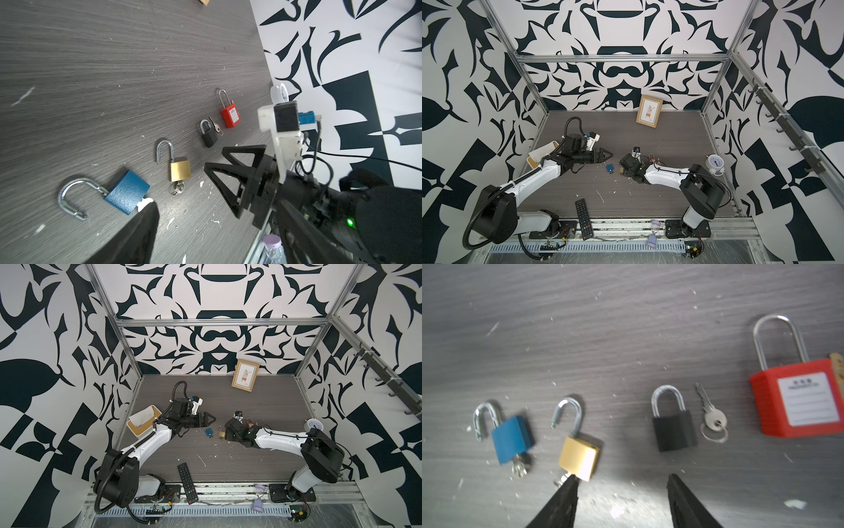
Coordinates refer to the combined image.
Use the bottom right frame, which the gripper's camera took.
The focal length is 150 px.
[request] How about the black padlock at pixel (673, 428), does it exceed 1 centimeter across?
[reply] yes
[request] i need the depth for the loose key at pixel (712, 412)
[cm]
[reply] 12.5 centimeters
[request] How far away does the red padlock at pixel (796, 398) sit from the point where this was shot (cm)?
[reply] 9.9 centimeters
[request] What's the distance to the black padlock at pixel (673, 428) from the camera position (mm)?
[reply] 119 millimeters
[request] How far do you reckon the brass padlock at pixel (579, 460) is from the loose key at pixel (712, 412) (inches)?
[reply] 4.8 inches
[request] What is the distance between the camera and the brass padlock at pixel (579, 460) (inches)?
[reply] 5.3 inches
